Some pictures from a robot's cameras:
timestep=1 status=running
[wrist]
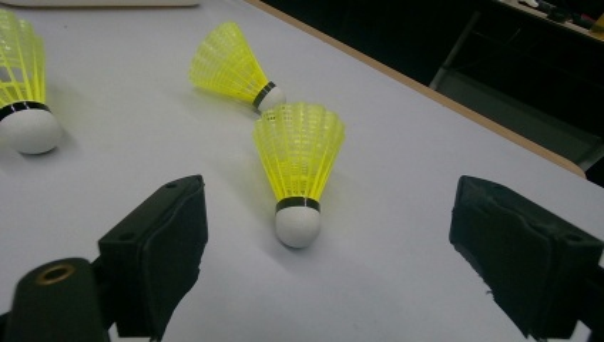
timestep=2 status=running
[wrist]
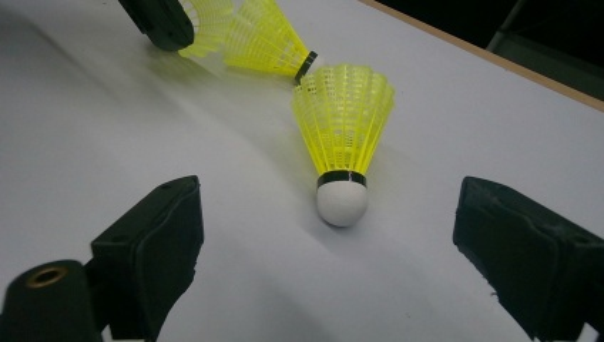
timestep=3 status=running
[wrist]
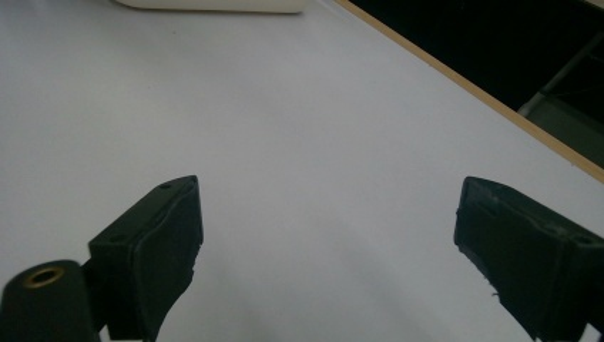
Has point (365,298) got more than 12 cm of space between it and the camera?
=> yep
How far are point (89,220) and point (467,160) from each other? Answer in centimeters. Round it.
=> Somewhere around 29 cm.
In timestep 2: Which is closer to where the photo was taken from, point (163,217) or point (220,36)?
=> point (163,217)
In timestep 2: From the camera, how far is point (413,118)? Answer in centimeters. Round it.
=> Point (413,118) sits about 25 cm away.
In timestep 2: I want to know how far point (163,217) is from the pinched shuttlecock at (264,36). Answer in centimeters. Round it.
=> Just about 20 cm.
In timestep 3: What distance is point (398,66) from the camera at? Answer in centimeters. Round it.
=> The depth is 38 cm.
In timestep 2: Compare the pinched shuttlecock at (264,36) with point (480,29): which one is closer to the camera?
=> Going with the pinched shuttlecock at (264,36).
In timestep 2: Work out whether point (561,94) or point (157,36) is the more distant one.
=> Point (561,94) sits farther back.
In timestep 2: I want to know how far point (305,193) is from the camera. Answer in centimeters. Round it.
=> The camera is 18 cm from point (305,193).
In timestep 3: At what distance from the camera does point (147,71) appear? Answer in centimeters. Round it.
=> About 24 cm from the camera.
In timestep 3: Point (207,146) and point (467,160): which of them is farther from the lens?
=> Point (467,160), it's more distant.
